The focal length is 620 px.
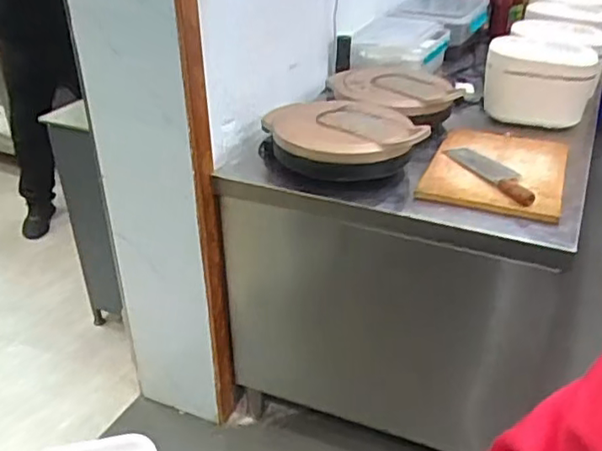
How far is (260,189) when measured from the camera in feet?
4.65

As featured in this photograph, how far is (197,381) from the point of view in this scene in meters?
1.82

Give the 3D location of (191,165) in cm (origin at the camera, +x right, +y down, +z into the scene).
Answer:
(-24.0, -13.2, 138.8)

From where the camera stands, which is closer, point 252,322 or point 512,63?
point 252,322

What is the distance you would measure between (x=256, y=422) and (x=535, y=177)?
1.08 metres

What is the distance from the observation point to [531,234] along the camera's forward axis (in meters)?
1.24

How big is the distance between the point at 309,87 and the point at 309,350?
1397 mm

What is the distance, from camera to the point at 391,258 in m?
1.34

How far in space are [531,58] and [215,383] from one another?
1.34 metres

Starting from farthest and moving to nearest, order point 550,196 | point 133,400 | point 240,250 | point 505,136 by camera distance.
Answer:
1. point 133,400
2. point 505,136
3. point 240,250
4. point 550,196

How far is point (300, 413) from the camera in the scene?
185.7cm

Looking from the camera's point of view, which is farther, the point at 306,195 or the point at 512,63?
the point at 512,63

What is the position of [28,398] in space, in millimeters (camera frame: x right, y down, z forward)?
(-844, 537, 1990)

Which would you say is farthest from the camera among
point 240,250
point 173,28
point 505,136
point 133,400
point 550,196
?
point 133,400

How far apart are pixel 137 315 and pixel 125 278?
0.12 meters

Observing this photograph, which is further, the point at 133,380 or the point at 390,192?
the point at 133,380

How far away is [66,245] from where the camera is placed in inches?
102.77

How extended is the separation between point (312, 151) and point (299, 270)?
296 millimetres

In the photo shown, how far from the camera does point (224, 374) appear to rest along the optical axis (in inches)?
70.59

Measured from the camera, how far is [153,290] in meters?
1.74

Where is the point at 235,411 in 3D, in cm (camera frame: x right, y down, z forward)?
(-19.3, 55.2, 186.0)

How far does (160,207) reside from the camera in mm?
1558

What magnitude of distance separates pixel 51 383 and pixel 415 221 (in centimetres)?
135.5
